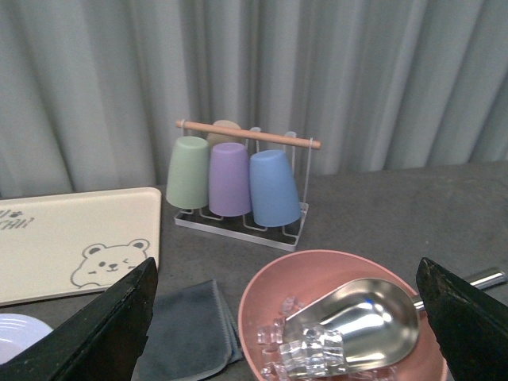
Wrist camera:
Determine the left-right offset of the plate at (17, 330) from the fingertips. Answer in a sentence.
Relative to the jaws, the side-to-side position of the plate at (17, 330) is 29 cm to the left.
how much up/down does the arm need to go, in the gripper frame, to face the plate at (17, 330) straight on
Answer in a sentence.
To line the gripper up with the plate at (17, 330) in its own frame, it must move 26 cm down.
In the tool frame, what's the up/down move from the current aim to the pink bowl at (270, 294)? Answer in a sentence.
Viewed through the wrist-mounted camera, the pink bowl at (270, 294) is displaced vertically from the gripper's boresight by 23 cm down.
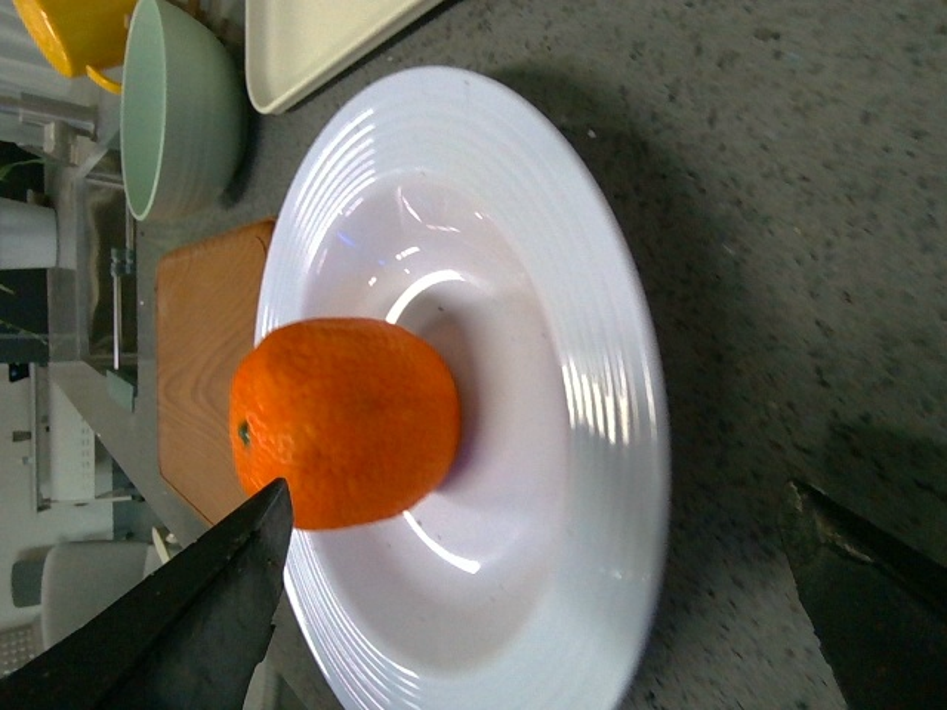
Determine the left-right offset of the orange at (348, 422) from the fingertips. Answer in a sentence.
Relative to the jaws, the side-to-side position of the orange at (348, 422) is 4 cm to the left.
